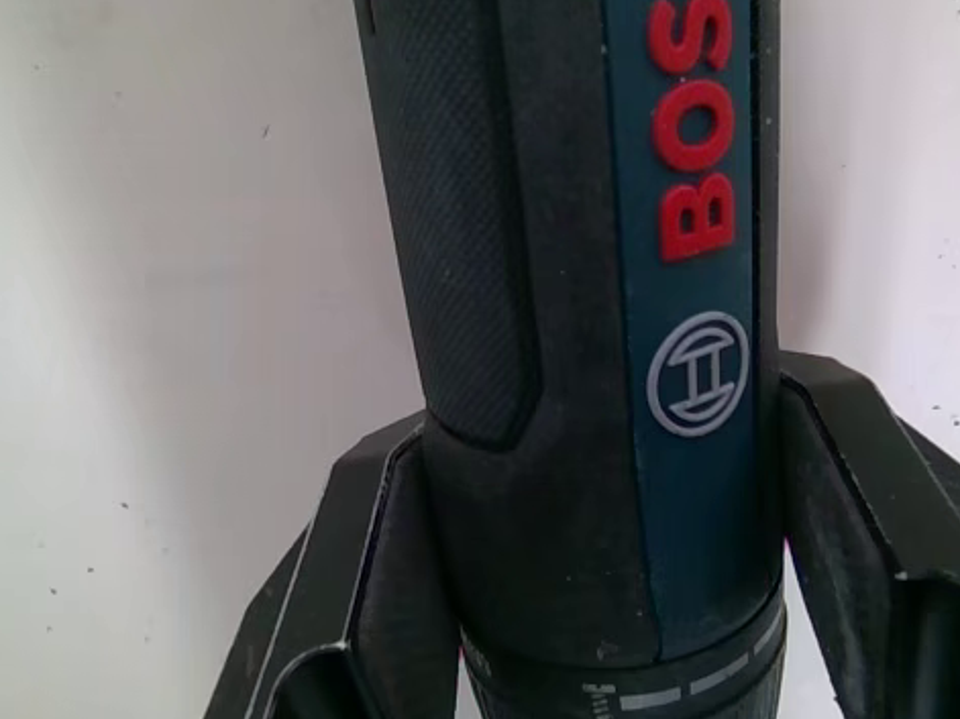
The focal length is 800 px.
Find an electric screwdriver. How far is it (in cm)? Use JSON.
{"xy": [561, 17], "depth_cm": 5.8}
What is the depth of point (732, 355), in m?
0.071
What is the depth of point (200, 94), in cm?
9.1
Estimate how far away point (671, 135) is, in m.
0.063
